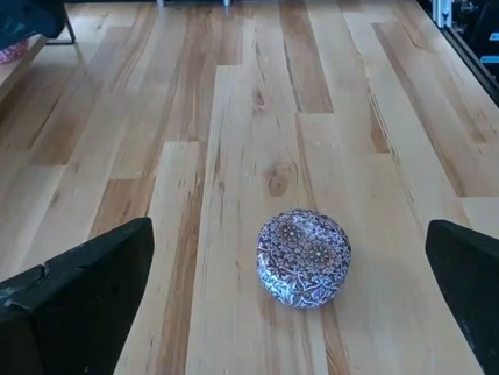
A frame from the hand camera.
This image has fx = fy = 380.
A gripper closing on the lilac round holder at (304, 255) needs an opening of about 6 cm.
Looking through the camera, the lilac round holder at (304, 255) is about 24 cm away.
